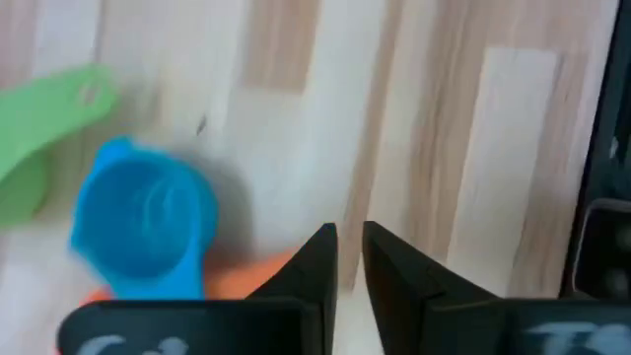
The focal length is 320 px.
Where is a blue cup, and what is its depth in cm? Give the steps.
Location: (145, 212)
Edges: (75, 210), (214, 233)
Span in the image = √((214 − 75)² + (233 − 210)²) = 141 px
Physical span ≈ 6.6 cm
Distance from the camera = focal length × physical span ÷ span in the image = 320 × 6.6 ÷ 141 = 15.0 cm
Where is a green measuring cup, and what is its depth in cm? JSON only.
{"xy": [49, 107], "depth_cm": 15.6}
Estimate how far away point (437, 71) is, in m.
0.16
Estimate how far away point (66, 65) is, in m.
0.19
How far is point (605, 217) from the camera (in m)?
0.14
